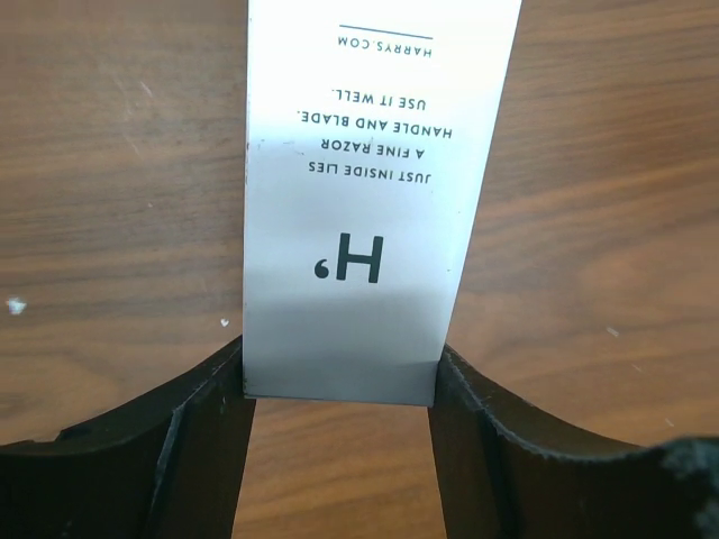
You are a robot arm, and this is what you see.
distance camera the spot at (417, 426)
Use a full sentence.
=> In this image, the depth of the spot at (417, 426) is roughly 23.4 centimeters.
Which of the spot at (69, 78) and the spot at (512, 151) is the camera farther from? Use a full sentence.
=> When the spot at (69, 78) and the spot at (512, 151) are compared by camera distance, the farther is the spot at (512, 151).
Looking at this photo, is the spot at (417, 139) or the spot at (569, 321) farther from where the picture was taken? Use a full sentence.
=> Measured from the camera, the farther of the spot at (417, 139) and the spot at (569, 321) is the spot at (569, 321).
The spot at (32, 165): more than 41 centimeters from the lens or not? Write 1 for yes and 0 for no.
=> 0
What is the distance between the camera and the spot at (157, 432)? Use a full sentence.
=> In camera coordinates, the spot at (157, 432) has a depth of 7.3 centimeters.
